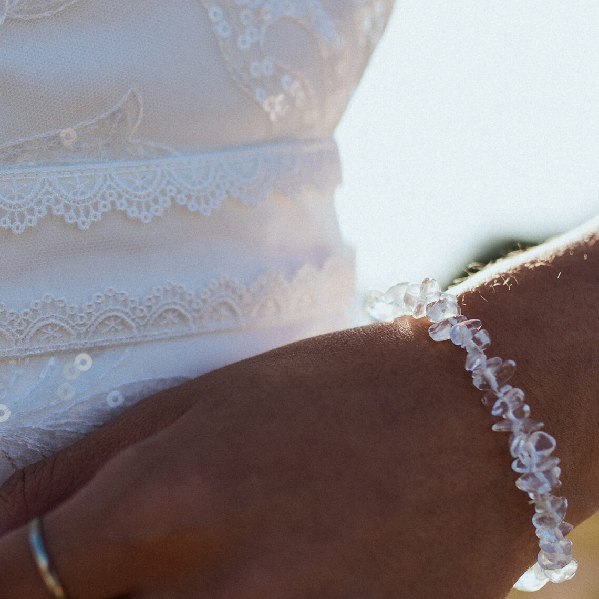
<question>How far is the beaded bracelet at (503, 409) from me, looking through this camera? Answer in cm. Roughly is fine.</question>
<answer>29 centimeters.</answer>
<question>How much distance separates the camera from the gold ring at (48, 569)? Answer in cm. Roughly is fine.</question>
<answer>27 centimeters.</answer>
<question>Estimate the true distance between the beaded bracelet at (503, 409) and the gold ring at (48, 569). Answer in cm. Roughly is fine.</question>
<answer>9 centimeters.</answer>
